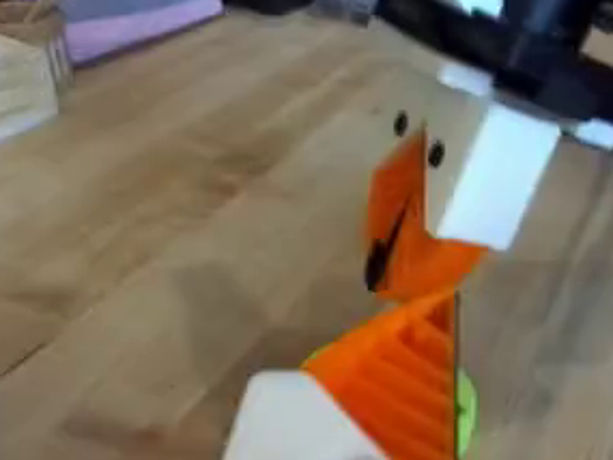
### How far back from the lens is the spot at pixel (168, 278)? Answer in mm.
485 millimeters

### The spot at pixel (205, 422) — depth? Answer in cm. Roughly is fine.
39 centimeters

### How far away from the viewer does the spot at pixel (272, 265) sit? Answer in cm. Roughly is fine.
49 centimeters

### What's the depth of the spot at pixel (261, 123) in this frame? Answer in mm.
662 millimeters

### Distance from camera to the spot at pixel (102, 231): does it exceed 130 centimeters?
no

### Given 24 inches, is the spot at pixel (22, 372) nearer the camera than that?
yes

